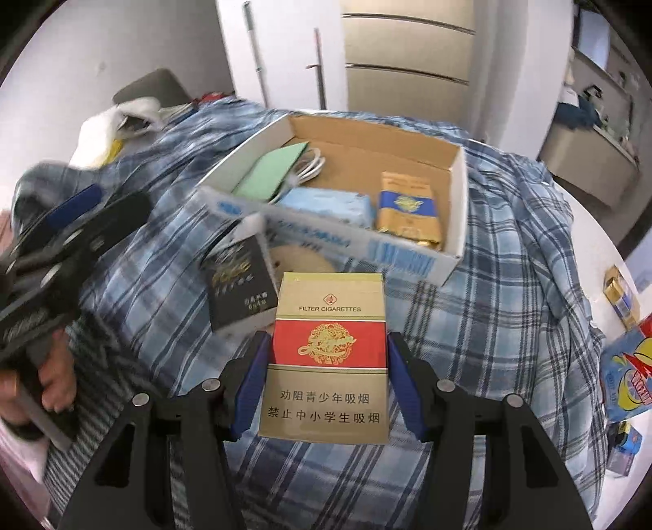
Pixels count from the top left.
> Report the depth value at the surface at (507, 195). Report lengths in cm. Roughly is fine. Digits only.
23
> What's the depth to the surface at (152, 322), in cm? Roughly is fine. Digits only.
18
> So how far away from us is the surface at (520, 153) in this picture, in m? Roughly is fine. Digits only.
0.89
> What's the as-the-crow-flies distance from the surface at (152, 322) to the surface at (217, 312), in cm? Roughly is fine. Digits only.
9
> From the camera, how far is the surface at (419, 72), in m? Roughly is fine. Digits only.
0.73
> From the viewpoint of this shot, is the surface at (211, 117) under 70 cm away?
yes
